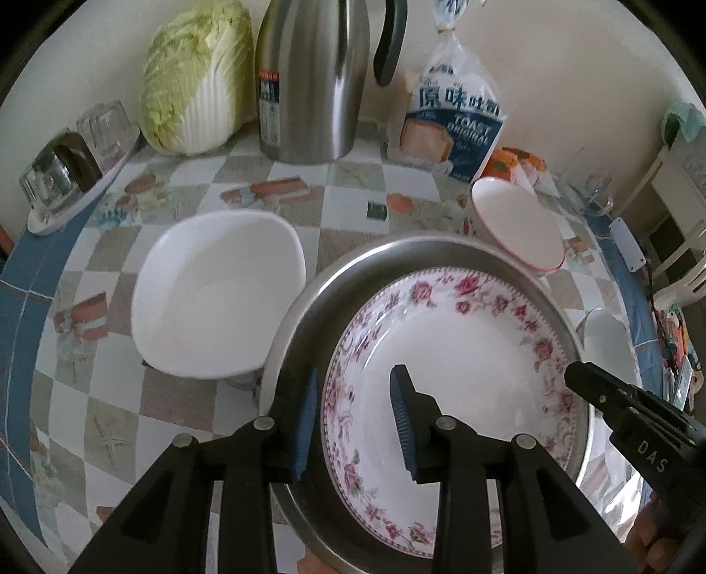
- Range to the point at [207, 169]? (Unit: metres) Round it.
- approx. 0.27 metres
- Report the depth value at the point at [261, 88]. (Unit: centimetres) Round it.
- approx. 21 centimetres
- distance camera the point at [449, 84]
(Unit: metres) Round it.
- approx. 0.20 metres
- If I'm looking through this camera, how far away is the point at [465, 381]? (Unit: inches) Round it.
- approx. 6 inches
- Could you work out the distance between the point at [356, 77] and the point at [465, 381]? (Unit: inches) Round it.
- approx. 12 inches
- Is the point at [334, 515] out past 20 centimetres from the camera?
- no
